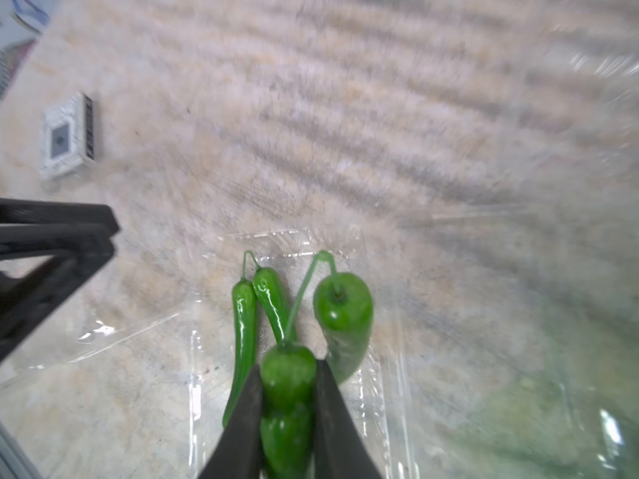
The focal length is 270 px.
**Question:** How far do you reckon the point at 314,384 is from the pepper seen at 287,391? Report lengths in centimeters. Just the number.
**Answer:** 1.0

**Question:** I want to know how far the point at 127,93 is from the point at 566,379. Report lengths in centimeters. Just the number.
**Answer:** 48.0

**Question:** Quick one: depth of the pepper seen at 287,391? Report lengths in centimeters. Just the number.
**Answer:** 7.9

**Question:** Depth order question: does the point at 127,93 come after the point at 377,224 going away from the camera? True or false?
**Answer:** true

